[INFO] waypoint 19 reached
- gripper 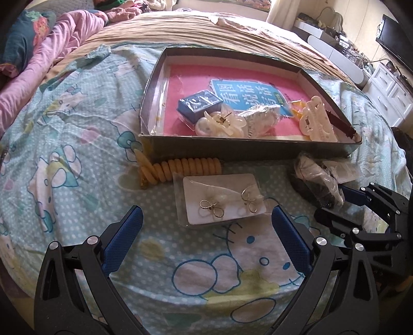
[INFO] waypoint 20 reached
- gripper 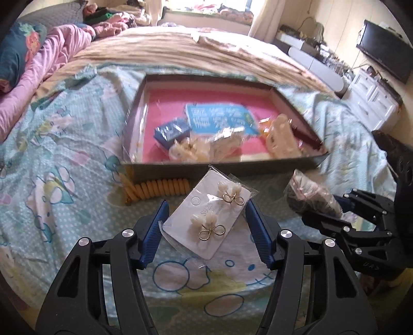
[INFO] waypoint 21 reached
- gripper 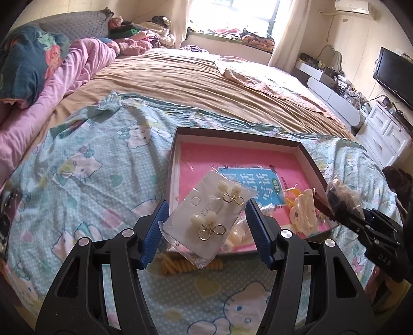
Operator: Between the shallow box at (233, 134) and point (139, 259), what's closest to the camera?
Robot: Should be point (139, 259).
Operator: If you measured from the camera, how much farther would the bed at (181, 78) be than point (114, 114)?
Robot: Roughly 25.6 centimetres.
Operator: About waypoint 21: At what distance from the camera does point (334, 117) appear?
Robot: 75.2 centimetres or so.
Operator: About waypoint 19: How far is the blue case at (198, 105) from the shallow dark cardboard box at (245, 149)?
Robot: 6.6 centimetres
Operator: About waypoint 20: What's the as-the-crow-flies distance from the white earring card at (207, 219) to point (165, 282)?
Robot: 8.2 centimetres
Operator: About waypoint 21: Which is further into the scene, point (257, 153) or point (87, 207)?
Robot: Point (257, 153) sits farther back.
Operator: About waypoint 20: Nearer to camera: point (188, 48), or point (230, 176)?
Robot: Should be point (230, 176).
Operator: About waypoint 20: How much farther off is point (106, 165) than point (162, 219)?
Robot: Close to 6.7 centimetres.
